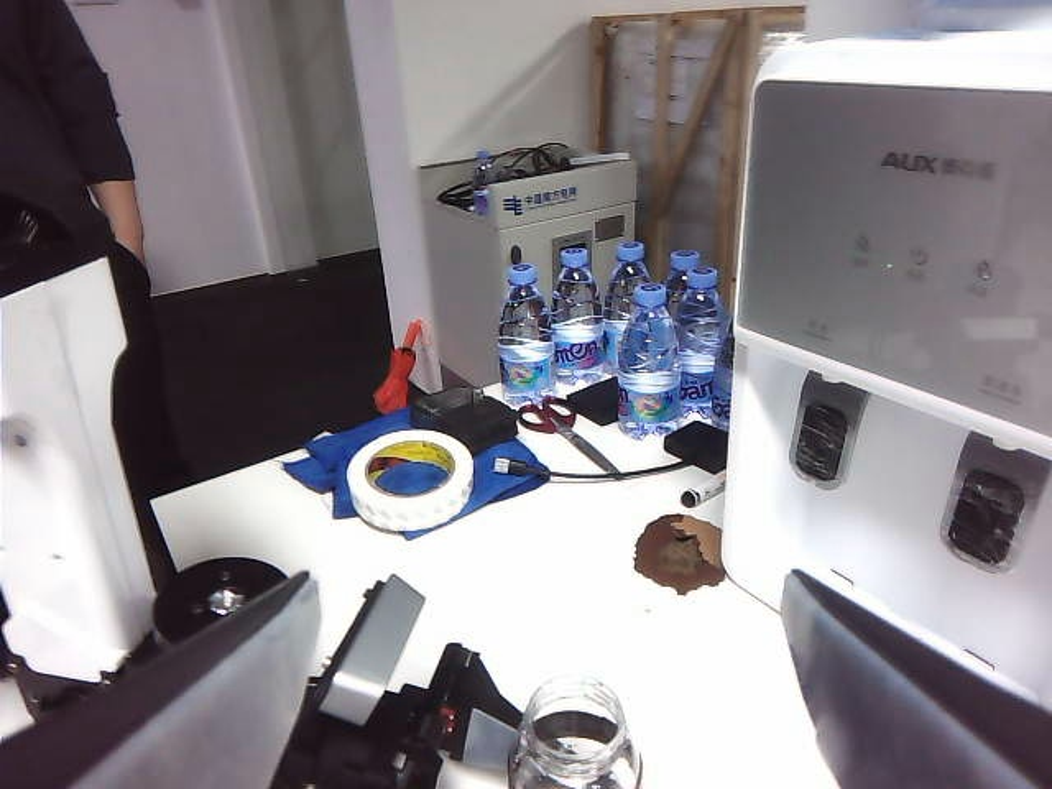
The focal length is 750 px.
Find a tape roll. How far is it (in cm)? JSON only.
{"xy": [388, 510], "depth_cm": 67.1}
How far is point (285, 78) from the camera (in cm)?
383.1
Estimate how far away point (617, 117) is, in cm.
241.3
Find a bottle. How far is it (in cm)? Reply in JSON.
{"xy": [648, 360], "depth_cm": 79.6}
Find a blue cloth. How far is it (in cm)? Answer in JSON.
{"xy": [322, 472], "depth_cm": 78.1}
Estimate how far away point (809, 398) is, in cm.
50.1
